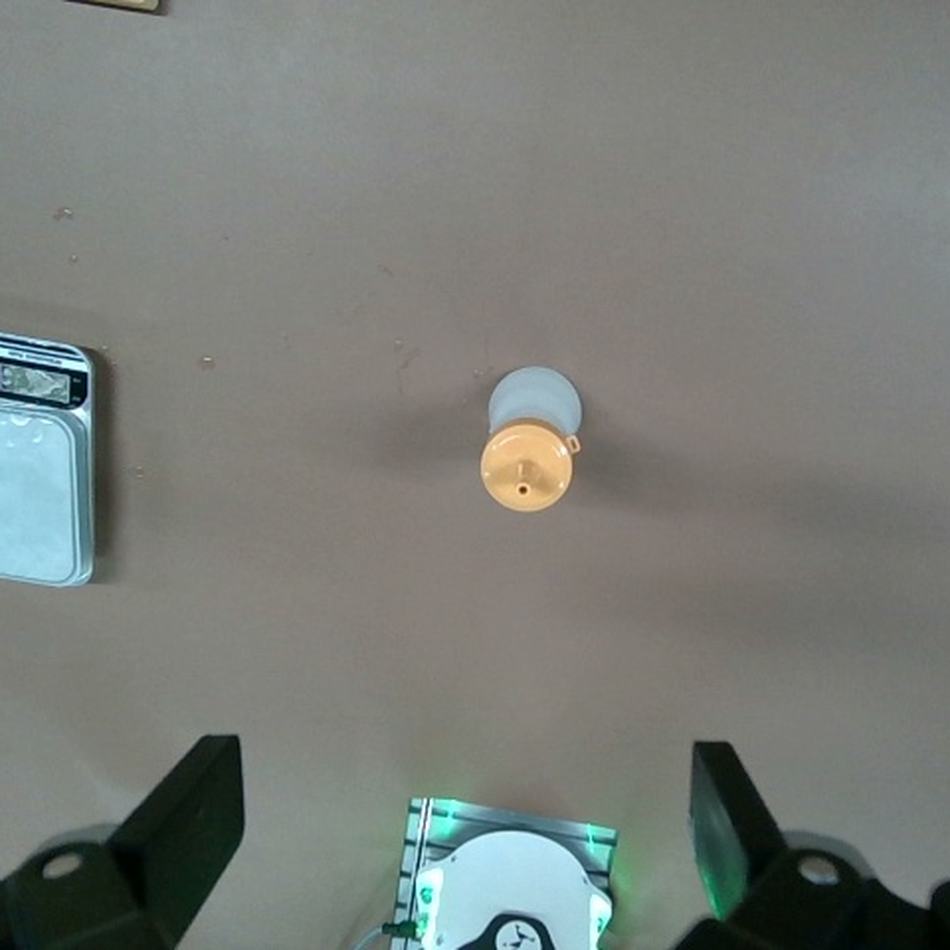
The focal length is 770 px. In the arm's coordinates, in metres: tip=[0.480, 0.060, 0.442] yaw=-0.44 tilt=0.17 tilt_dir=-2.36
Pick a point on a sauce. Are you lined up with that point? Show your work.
Sauce: at (531, 448)
Where the gripper would land: (528, 445)
Error right in the image ~ 0.002 m
Error up in the image ~ -0.001 m
Image right, in the arm's axes = (cos(yaw), sin(yaw)) = (cos(-0.44), sin(-0.44)) = (0.905, -0.426)
Image up, in the arm's axes = (-sin(yaw), cos(yaw)) = (0.426, 0.905)
Move = error right * image right + error up * image up = 0.002 * (0.905, -0.426) + (-0.001) * (0.426, 0.905) = (0.001, -0.002) m
Target = tip + move = (0.480, 0.060) + (0.001, -0.002) = (0.481, 0.058) m
Length of the move = sqrt(0.001**2 + (-0.002)**2) = 0.002 m
Lined up (within 0.02 m)? 0.002 < 0.02, so yes
